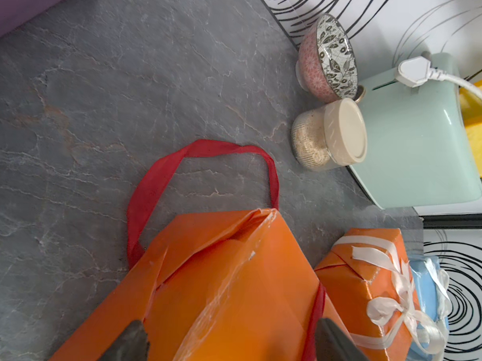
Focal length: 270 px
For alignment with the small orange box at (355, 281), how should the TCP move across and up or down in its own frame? 14.9 cm right and 15.6 cm down
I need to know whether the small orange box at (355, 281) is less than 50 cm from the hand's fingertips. yes
